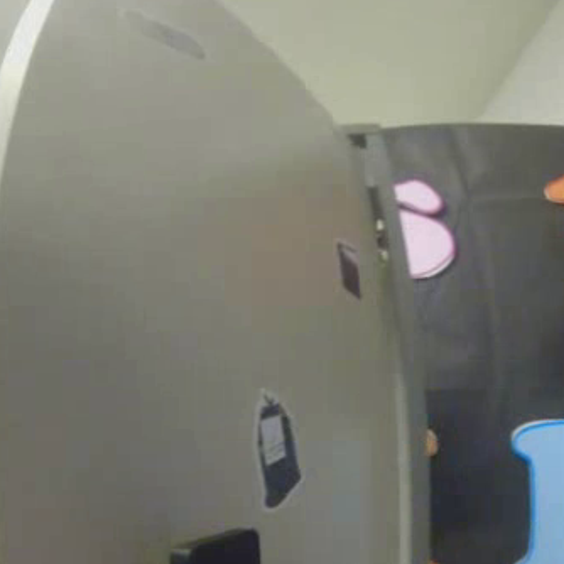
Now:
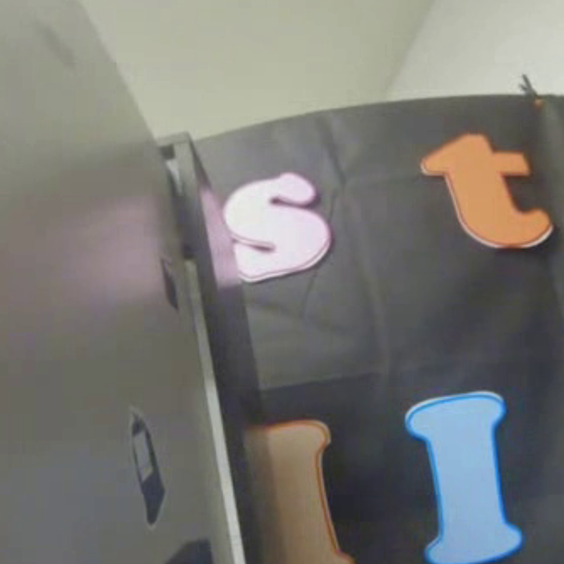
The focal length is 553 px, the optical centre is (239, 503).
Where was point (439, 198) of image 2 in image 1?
[561, 225]
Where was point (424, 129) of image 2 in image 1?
[549, 155]
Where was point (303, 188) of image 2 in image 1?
[430, 197]
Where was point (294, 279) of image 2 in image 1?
[417, 285]
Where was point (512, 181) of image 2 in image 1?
out of view
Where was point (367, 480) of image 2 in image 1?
[466, 494]
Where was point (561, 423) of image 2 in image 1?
out of view
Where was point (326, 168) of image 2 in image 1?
[454, 181]
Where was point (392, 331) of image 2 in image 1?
[507, 349]
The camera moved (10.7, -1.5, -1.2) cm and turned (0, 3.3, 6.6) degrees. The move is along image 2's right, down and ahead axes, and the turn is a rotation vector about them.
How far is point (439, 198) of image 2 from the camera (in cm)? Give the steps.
In image 1: (561, 225)
Lens distortion: too large to triangulate
Depth by eye ≈ 74.9 cm
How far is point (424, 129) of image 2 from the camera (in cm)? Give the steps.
In image 1: (549, 155)
Lens distortion: too large to triangulate
Depth by eye ≈ 72.4 cm
